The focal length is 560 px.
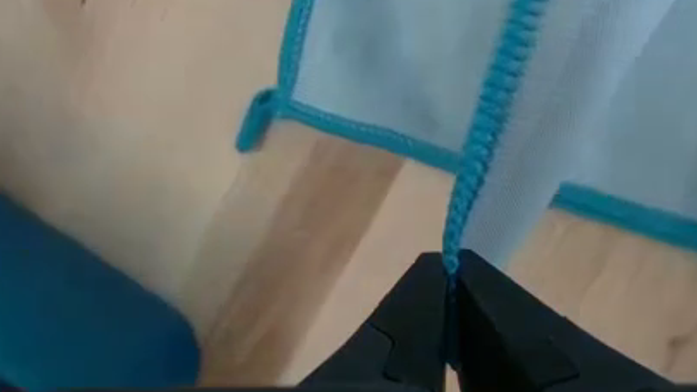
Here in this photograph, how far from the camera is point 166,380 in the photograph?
0.538 ft

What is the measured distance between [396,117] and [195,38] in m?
0.068

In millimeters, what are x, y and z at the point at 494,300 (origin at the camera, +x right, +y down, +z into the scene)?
(21, 15, 81)

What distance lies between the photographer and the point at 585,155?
0.504 ft

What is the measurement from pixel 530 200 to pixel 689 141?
4.7cm

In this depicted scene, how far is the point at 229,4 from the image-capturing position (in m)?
0.171

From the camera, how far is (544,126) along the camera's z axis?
148 mm

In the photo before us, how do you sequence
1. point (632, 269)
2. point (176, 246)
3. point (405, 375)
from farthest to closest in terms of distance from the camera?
point (176, 246) > point (632, 269) > point (405, 375)

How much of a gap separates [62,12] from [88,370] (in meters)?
0.114

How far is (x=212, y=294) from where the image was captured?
185mm

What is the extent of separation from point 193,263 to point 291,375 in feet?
0.157

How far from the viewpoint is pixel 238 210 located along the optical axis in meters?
0.179

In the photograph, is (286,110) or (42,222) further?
(42,222)

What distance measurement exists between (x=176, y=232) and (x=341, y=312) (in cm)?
5.9

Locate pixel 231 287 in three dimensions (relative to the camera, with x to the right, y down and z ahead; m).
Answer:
(-0.037, 0.029, 0.183)

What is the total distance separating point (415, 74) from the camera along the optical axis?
16.1 centimetres

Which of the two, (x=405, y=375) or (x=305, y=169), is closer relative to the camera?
(x=405, y=375)

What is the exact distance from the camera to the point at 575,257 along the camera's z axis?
15.9 centimetres

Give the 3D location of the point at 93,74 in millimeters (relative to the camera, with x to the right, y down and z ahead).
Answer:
(-81, -39, 184)

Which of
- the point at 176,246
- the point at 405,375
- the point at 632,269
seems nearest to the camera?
the point at 405,375

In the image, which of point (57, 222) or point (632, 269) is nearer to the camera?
point (632, 269)

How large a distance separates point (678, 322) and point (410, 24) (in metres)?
0.117

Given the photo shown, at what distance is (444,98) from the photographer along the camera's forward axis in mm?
160
